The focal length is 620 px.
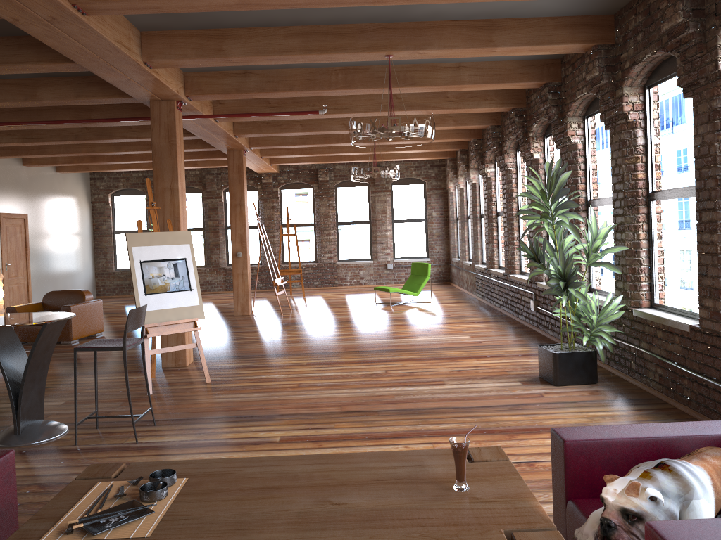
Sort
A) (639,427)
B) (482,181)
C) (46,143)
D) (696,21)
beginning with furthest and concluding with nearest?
(482,181), (46,143), (696,21), (639,427)

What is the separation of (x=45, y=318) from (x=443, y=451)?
350cm

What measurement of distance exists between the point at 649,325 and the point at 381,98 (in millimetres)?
4779

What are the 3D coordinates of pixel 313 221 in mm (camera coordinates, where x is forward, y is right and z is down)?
(16601, -1246, -535)

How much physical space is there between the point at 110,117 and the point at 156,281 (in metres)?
3.43

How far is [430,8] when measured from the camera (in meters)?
5.37

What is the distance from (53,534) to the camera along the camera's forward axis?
2.01 meters

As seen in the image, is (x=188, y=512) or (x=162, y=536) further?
(x=188, y=512)

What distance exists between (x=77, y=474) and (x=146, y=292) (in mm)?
2419

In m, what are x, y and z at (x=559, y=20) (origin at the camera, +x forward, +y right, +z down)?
(5.72, 1.82, -2.03)

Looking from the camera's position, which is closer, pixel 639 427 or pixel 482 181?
pixel 639 427

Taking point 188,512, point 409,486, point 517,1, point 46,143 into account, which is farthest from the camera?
point 46,143

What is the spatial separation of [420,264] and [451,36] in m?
7.31

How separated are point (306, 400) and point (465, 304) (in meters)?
6.91

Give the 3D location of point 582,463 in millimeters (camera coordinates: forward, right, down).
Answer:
(2572, 916, 919)

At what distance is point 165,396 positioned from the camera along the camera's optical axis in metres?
5.91

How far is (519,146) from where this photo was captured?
9068 mm

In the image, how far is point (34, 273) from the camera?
1330cm

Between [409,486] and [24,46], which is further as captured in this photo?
[24,46]

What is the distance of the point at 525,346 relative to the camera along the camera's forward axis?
7.63 metres

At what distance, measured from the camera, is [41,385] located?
4961 mm

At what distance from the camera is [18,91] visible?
7.13 metres

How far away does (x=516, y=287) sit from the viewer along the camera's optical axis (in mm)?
9630
